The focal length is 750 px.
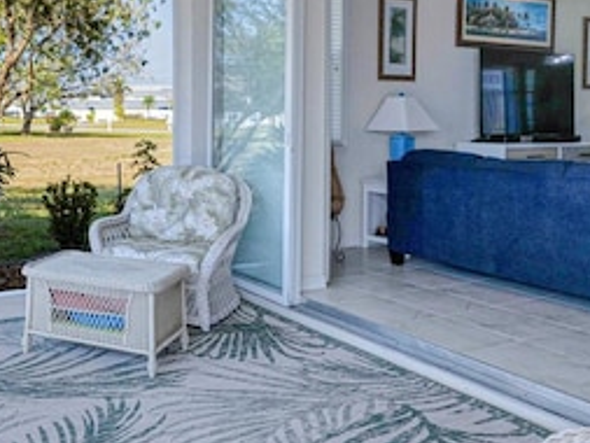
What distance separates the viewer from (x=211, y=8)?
17.3 feet

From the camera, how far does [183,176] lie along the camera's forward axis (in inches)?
185

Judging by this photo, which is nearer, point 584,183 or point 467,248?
point 584,183

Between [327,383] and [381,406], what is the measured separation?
12.7 inches

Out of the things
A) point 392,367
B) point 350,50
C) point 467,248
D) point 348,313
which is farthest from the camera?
point 350,50

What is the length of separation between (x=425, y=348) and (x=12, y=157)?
3.58m

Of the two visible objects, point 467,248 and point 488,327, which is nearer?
point 488,327

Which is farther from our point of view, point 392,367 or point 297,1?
point 297,1

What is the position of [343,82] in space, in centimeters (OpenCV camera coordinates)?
(36, -112, 621)

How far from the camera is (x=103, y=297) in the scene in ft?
11.5

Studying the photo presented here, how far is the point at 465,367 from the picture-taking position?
3.66 meters

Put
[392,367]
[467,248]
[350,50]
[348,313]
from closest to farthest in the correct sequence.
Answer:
[392,367] < [348,313] < [467,248] < [350,50]

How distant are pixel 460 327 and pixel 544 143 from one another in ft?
11.4

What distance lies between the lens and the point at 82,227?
5.70m

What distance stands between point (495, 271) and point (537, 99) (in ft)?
9.50

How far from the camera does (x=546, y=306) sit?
482cm

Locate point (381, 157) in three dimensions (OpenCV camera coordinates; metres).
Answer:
(0.70, -0.55, 6.69)

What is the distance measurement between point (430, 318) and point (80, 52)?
12.7ft

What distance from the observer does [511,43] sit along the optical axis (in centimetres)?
743

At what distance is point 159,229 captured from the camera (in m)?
4.62

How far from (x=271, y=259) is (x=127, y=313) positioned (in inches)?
63.0

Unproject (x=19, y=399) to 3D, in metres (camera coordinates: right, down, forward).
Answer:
(-1.15, 0.75, 2.99)

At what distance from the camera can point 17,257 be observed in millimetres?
5689
